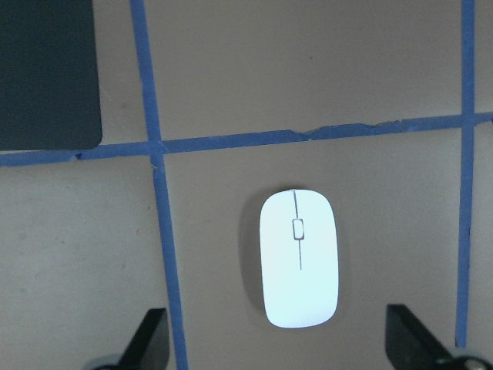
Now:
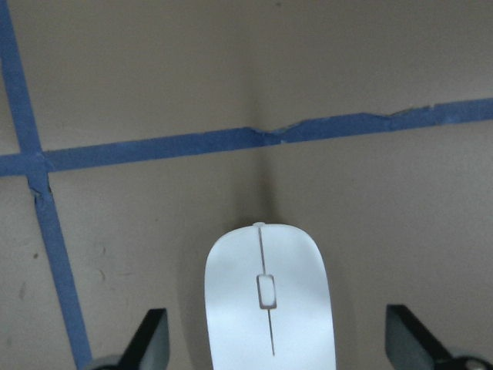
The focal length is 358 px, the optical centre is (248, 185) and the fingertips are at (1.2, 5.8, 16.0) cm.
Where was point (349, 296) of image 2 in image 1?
[347, 239]
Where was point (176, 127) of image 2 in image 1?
[245, 128]
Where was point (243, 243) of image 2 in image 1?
[284, 200]
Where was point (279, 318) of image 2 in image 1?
[305, 246]
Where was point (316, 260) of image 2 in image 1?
[329, 212]
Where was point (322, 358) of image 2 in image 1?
[330, 270]
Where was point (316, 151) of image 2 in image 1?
[330, 146]
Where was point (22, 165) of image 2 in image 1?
[148, 148]
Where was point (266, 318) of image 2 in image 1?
[297, 245]
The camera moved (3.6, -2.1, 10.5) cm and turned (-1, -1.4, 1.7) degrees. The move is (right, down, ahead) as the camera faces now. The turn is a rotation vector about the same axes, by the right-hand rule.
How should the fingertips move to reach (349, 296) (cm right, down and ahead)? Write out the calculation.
In image 1: (347, 239)
Lens distortion: small
Without the rotation = (347, 239) rotated by (1, 1.4, -1.7) degrees = (358, 230)
Disparity in y = 230 − 296 = -66 px
Pixels from centre = 230 − 185 = 45 px
Depth = (focal length × move down − pixels from centre × move ahead) ÷ disparity = (358 × (-2.1) − 45 × 10.5) ÷ (-66) = (-751.8 − 472.5) ÷ (-66) = -1224.3 ÷ (-66) = 18.6 cm
Right of the camera = (x − centre x) × depth ÷ focal length = (349 − 248) × 18.6 ÷ 358 = 5.2 cm
Down from the camera = (y − centre y) × depth ÷ focal length = (296 − 185) × 18.6 ÷ 358 = 5.8 cm
Offset = (right, down, depth) − fingertips = (5.2, 5.8, 18.6) − (1.2, 5.8, 16.0) = (4.0, 0.0, 2.6) cm
Would the fingertips close on that exact spot? no
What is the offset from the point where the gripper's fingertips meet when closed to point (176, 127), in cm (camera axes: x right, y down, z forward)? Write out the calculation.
In image 1: (245, 128)
Lens distortion: small
Without the rotation = (245, 128) rotated by (1, 1.4, -1.7) degrees = (252, 122)
Disparity in x = 252 − 176 = 76 px
Pixels from centre = 252 − 248 = 4 px
Depth = (focal length × move right − pixels from centre × move ahead) ÷ disparity = (358 × 3.6 − 4 × 10.5) ÷ 76 = (1288.8 − 42) ÷ 76 = 1246.8 ÷ 76 = 16.4 cm
Right of the camera = (x − centre x) × depth ÷ focal length = (176 − 248) × 16.4 ÷ 358 = -3.3 cm
Down from the camera = (y − centre y) × depth ÷ focal length = (127 − 185) × 16.4 ÷ 358 = -2.7 cm
Offset = (right, down, depth) − fingertips = (-3.3, -2.7, 16.4) − (1.2, 5.8, 16.0) = (-4.5, -8.5, 0.4) cm
Would the fingertips close on that exact spot? no
